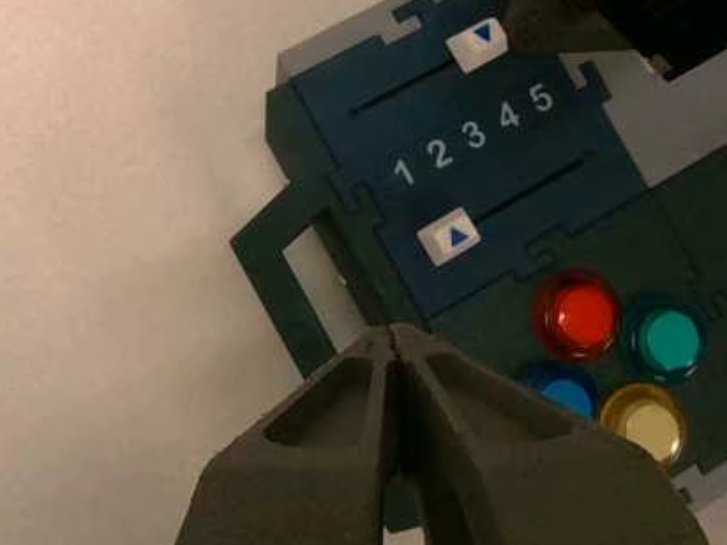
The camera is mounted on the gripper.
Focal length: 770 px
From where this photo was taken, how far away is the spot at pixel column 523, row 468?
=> I'd estimate 8.2 centimeters.
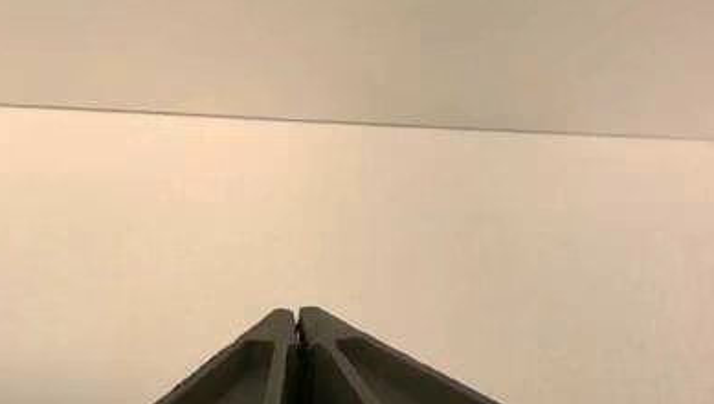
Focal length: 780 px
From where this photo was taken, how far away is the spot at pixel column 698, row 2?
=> I'd estimate 59.4 centimeters.
